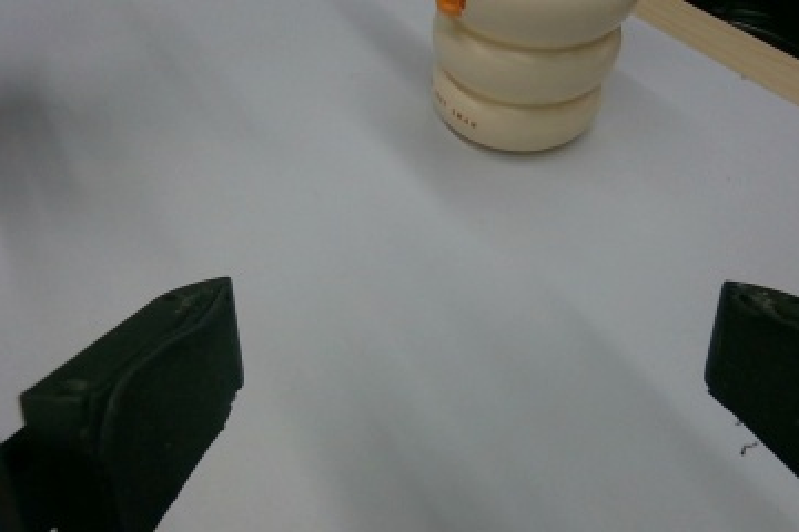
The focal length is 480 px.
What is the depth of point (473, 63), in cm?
24.2
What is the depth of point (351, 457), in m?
0.183
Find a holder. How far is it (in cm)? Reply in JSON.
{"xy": [524, 78], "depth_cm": 23.7}
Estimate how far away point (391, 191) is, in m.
0.264
